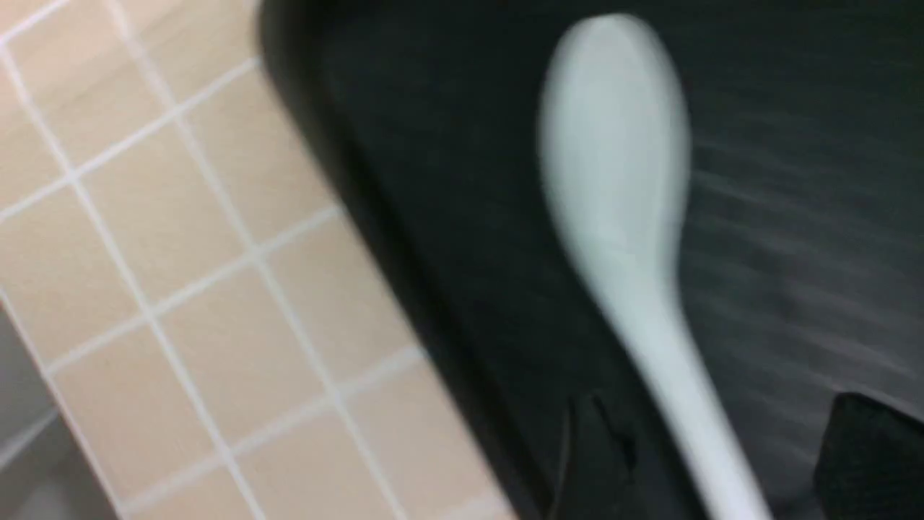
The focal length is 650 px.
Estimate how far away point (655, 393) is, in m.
0.20
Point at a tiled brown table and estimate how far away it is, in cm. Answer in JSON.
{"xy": [180, 253], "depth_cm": 21.2}
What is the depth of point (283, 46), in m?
0.20
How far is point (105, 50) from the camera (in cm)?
21.3
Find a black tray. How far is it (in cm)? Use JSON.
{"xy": [432, 217], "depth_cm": 20.4}
